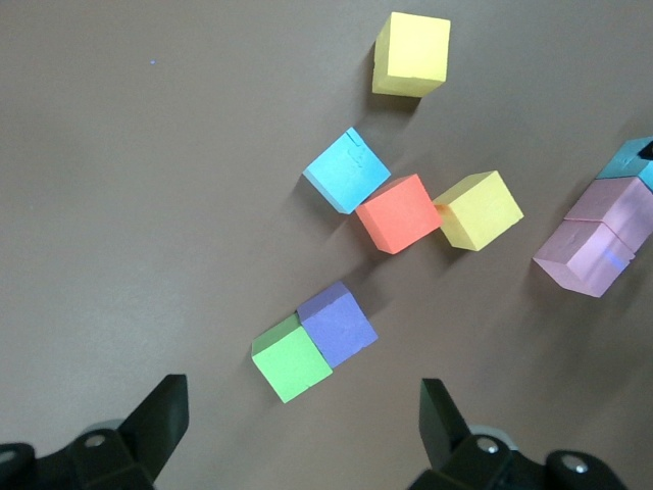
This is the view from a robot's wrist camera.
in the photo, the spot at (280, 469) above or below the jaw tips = below
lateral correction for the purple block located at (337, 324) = right
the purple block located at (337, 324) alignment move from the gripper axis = right by 1.8 centimeters and down by 3.4 centimeters
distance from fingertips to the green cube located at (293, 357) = 23.9 centimeters
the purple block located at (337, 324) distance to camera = 40.0 centimeters
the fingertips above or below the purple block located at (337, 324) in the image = below
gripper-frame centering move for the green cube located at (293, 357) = left by 2.7 centimeters and down by 6.7 centimeters
